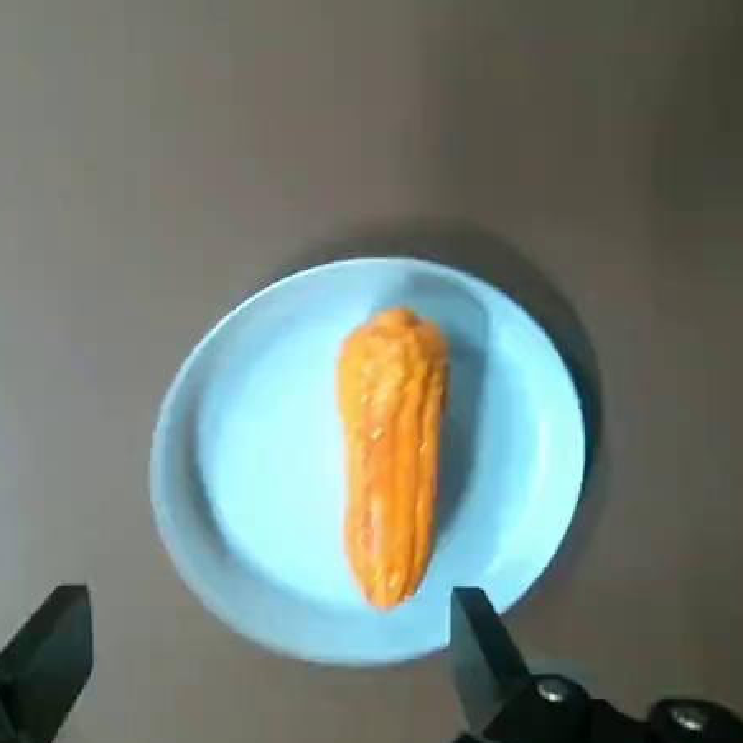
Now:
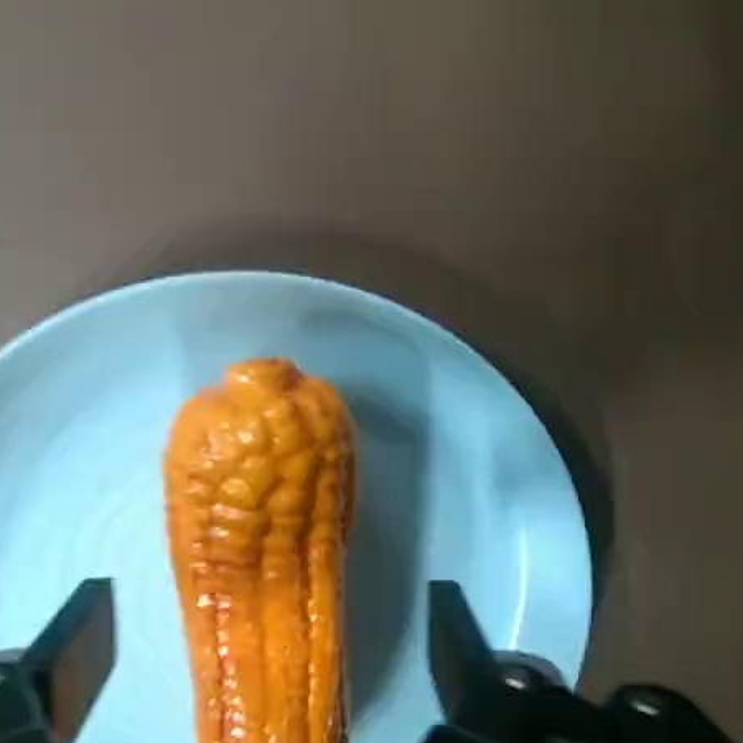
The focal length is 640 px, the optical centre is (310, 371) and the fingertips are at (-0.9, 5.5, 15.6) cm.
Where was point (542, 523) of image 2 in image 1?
[555, 412]
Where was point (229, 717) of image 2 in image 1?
[372, 510]
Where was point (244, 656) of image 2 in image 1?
[382, 477]
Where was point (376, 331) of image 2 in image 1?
[457, 292]
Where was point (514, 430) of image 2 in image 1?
[539, 354]
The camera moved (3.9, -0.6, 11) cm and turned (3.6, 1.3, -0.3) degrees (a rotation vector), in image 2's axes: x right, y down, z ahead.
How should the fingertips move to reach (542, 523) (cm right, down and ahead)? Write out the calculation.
In image 1: (555, 412)
Lens distortion: small
With the camera's turn undone = (555, 412) rotated by (-3.6, -1.3, 0.3) degrees = (540, 453)
Disparity in y = 453 - 523 = -70 px
Pixels from centre = 453 - 371 = 82 px
Depth = (focal length × move down - pixels from centre × move ahead) / disparity = (640 × (-0.6) - 82 × 11) / (-70) = (-384 - 902) / (-70) = -1286 / (-70) = 18.4 cm
Right of the camera = (x - centre x) × depth / focal length = (542 - 310) × 18.4 / 640 = 6.7 cm
Down from the camera = (y - centre y) × depth / focal length = (523 - 371) × 18.4 / 640 = 4.4 cm
From the fingertips = (right, down, depth) - fingertips = (6.7, 4.4, 18.4) - (-0.9, 5.5, 15.6) = (7.6, -1.1, 2.8) cm
Between the fingers? no
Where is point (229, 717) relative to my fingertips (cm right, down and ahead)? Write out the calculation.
In image 1: (372, 510)
Lens distortion: small
With the camera's turn undone = (372, 510) rotated by (-3.6, -1.3, 0.3) degrees = (357, 553)
Disparity in y = 553 - 717 = -164 px
Pixels from centre = 553 - 371 = 182 px
Depth = (focal length × move down - pixels from centre × move ahead) / disparity = (640 × (-0.6) - 182 × 11) / (-164) = (-384 - 2002) / (-164) = -2386 / (-164) = 14.5 cm
Right of the camera = (x - centre x) × depth / focal length = (229 - 310) × 14.5 / 640 = -1.8 cm
Down from the camera = (y - centre y) × depth / focal length = (717 - 371) × 14.5 / 640 = 7.8 cm
From the fingertips = (right, down, depth) - fingertips = (-1.8, 7.8, 14.5) - (-0.9, 5.5, 15.6) = (-0.9, 2.3, -1.1) cm
Between the fingers? no
